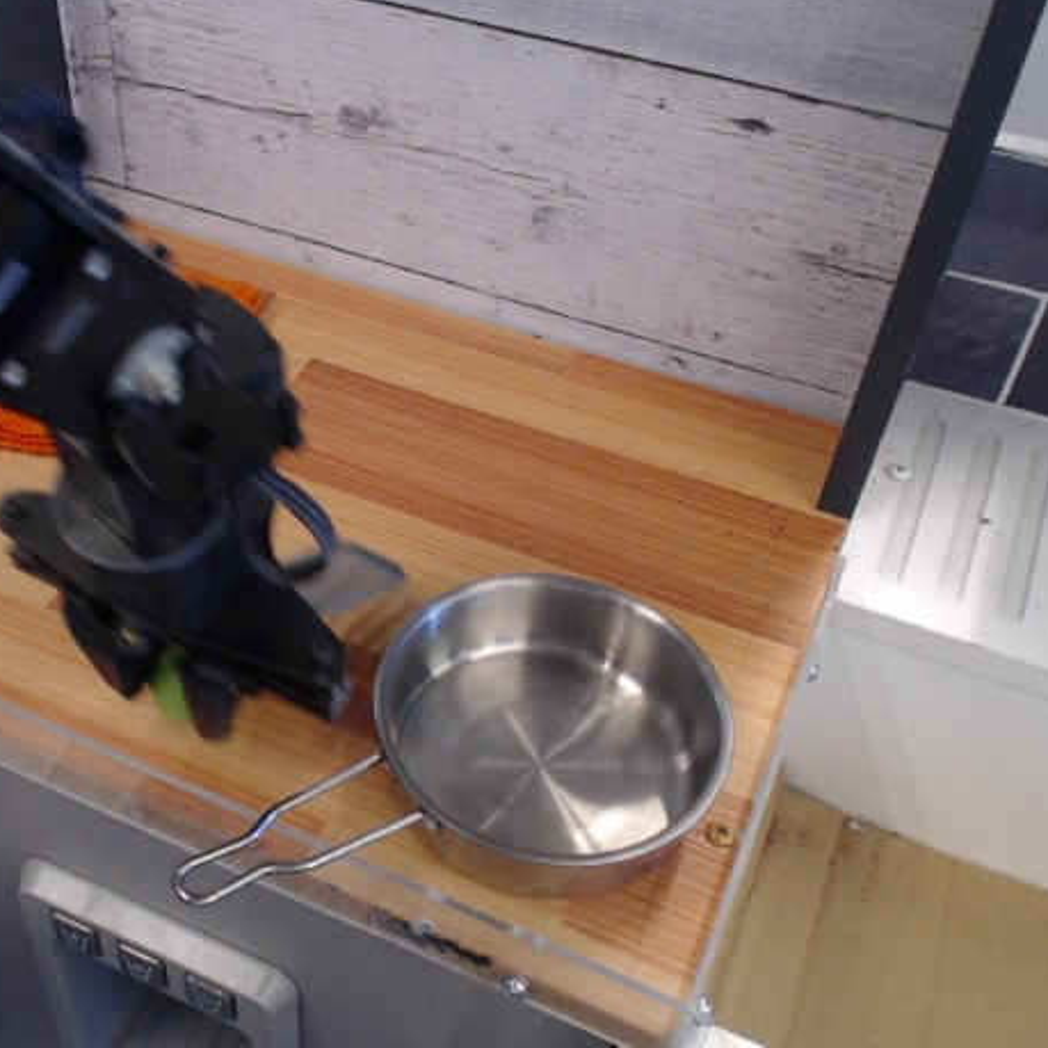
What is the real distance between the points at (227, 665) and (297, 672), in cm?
2.5
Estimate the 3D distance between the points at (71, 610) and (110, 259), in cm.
16.3
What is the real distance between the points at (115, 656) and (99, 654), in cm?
0.5
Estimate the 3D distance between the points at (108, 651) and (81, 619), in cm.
1.4
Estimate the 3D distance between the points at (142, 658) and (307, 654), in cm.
7.6
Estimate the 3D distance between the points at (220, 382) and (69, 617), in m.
0.13
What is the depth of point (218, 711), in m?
0.37
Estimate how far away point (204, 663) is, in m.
0.36
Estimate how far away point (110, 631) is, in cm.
36.8
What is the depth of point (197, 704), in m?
0.37
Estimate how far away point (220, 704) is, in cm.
36.2
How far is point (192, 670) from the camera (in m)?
0.36
